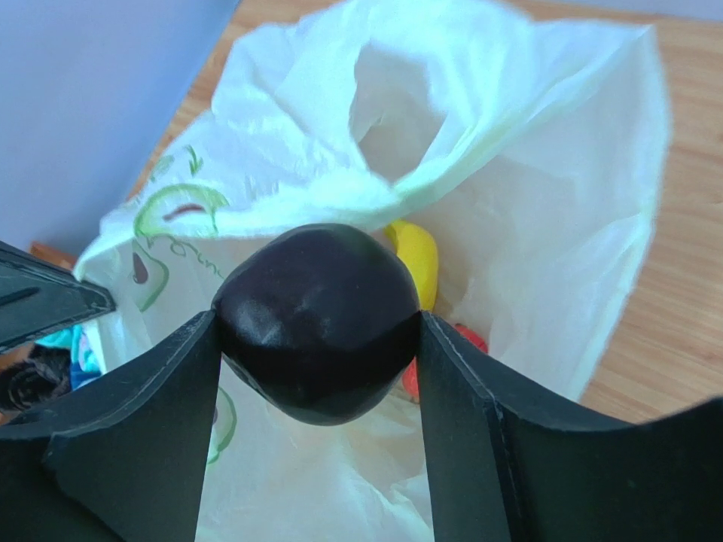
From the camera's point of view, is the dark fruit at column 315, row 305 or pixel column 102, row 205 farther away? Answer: pixel column 102, row 205
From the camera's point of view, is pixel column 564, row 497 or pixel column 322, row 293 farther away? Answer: pixel column 322, row 293
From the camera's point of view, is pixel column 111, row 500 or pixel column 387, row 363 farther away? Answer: pixel column 387, row 363
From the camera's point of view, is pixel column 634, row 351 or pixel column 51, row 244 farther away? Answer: pixel column 51, row 244
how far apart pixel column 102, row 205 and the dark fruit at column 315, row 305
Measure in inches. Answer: 23.6 inches
